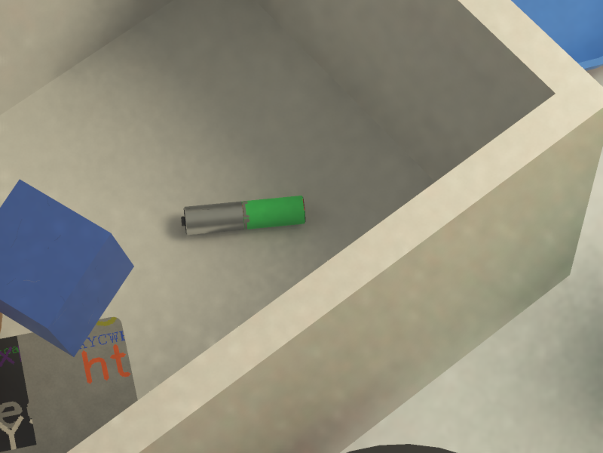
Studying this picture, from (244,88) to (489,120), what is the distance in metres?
0.124

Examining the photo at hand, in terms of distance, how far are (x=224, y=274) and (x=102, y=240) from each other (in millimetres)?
105

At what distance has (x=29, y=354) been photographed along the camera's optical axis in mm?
772

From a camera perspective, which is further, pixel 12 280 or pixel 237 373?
pixel 12 280

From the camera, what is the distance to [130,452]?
0.628 metres

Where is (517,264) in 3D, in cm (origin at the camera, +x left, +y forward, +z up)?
(-7.4, 74.3, -1.3)

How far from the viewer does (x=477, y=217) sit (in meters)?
0.681

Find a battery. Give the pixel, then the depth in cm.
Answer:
(243,215), 79.0 cm

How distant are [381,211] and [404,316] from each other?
107mm

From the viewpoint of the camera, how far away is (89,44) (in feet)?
2.719

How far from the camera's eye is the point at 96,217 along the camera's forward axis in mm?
800

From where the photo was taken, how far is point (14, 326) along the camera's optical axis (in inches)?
30.63

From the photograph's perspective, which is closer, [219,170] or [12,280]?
[12,280]

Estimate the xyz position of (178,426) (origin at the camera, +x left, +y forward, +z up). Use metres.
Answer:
(0.036, 0.635, -0.059)

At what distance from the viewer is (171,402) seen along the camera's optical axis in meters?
0.636

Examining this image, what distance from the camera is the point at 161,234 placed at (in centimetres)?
79.7

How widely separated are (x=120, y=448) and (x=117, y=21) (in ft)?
0.813

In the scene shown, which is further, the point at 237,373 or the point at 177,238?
the point at 177,238
